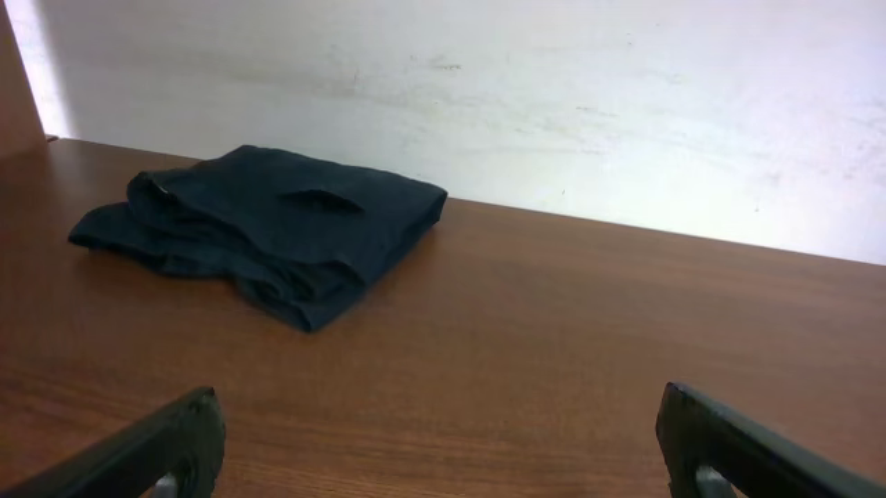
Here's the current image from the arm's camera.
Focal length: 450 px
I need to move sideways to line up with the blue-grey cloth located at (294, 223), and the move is 14.4 centimeters left.
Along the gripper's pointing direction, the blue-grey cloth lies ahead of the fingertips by 32.5 centimeters.
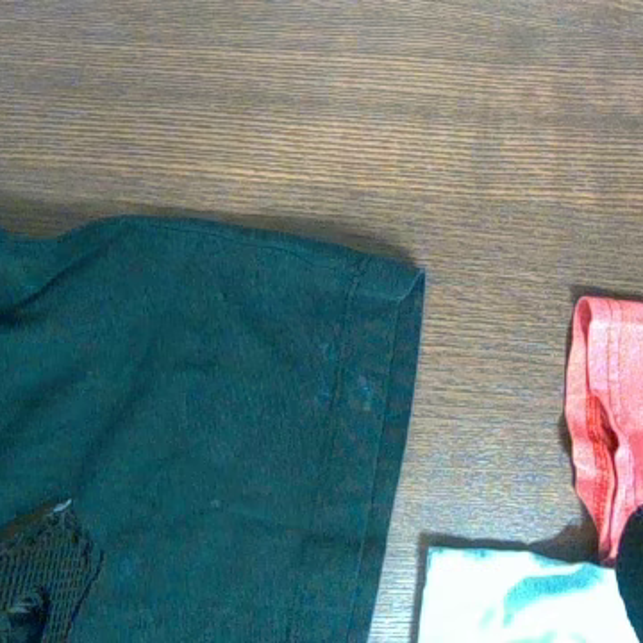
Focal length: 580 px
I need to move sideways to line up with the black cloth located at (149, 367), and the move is 8.8 centimeters left.
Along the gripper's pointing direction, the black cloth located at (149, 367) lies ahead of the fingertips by 14.5 centimeters.
